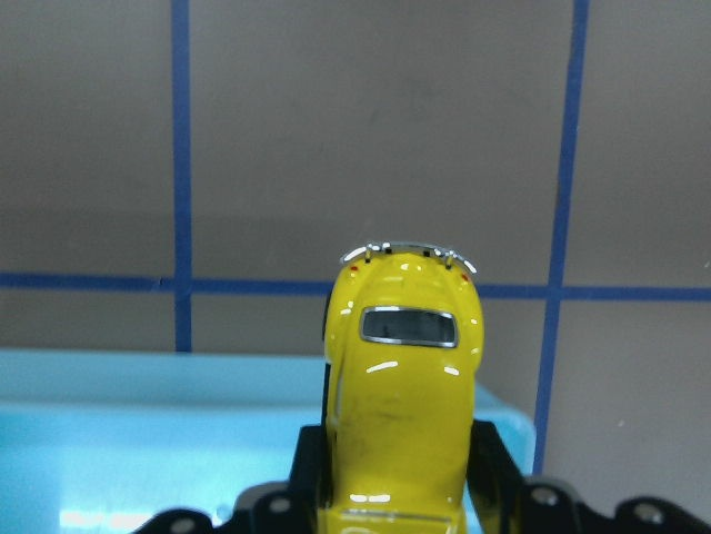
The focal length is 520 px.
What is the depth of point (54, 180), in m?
0.308
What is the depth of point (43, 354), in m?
0.314
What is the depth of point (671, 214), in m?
0.343
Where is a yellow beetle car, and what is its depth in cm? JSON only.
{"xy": [403, 330], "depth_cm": 14.4}
